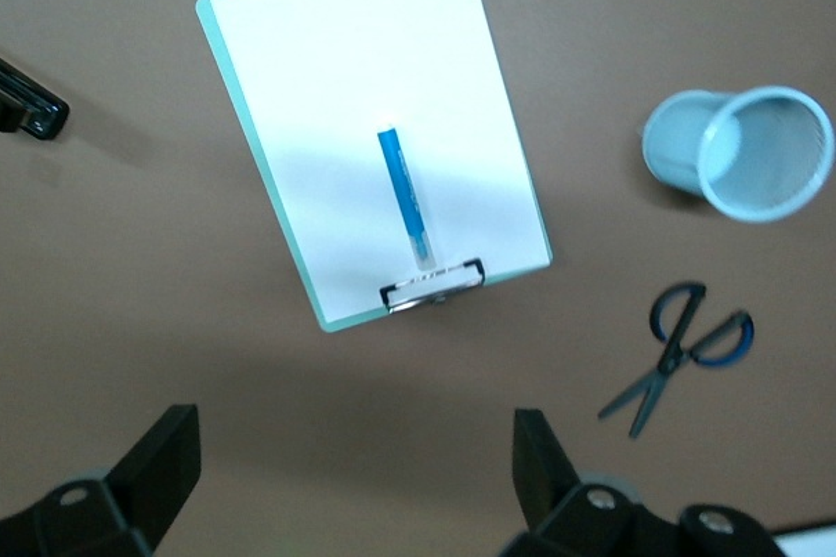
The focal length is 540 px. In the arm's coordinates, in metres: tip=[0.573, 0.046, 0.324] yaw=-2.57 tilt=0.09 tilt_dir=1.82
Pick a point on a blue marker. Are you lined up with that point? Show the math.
Blue marker: at (388, 138)
Where the gripper would land: (391, 222)
Gap right in the image ≈ -0.001 m
Gap up in the image ≈ 0.073 m
Image right, in the arm's axes = (cos(yaw), sin(yaw)) = (cos(-2.57), sin(-2.57)) = (-0.841, -0.541)
Image up, in the arm's axes = (-sin(yaw), cos(yaw)) = (0.541, -0.841)
Move = gap right * image right + gap up * image up = -0.001 * (-0.841, -0.541) + 0.073 * (0.541, -0.841) = (0.040, -0.061) m
Goal = tip + move = (0.573, 0.046) + (0.040, -0.061) = (0.613, -0.015) m
Distance to move = sqrt(0.040^2 + (-0.061)^2) = 0.073 m
Lined up (within 0.02 m)? 0.073 >= 0.02, so no
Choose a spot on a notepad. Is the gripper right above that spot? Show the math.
Notepad: at (358, 39)
Where the gripper would land: (391, 222)
Gap right in the image ≈ -0.026 m
Gap up in the image ≈ 0.154 m
Image right, in the arm's axes = (cos(yaw), sin(yaw)) = (cos(-2.57), sin(-2.57)) = (-0.841, -0.541)
Image up, in the arm's axes = (-sin(yaw), cos(yaw)) = (0.541, -0.841)
Move = gap right * image right + gap up * image up = -0.026 * (-0.841, -0.541) + 0.154 * (0.541, -0.841) = (0.105, -0.115) m
Goal = tip + move = (0.573, 0.046) + (0.105, -0.115) = (0.678, -0.069) m
Distance to move = sqrt(0.105^2 + (-0.115)^2) = 0.156 m
Lined up (within 0.02 m)? 0.156 >= 0.02, so no
